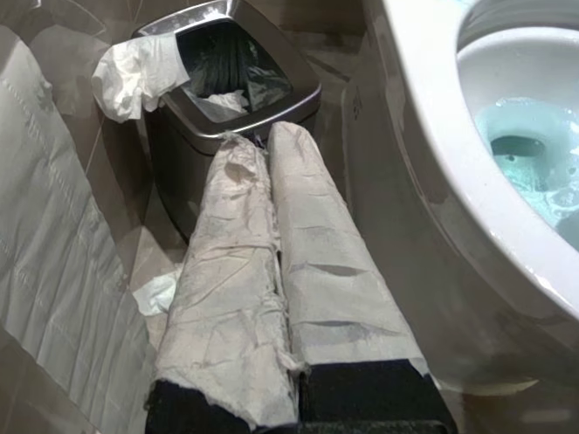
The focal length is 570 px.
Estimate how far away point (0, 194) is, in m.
0.24
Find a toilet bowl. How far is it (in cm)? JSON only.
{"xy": [537, 39], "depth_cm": 63.1}
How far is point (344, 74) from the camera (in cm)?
114.2
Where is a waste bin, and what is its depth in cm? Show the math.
Position in the image: (254, 87)
Endpoints: (149, 145), (280, 31)
Span in pixels = sqrt((280 - 149)^2 + (145 - 31)^2) = 174 px
Actual span: about 22.2 cm
Distance from the camera = focal length * actual span / span in pixels = 570 * 22.2 / 174 = 72.7 cm
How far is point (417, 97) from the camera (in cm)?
48.5
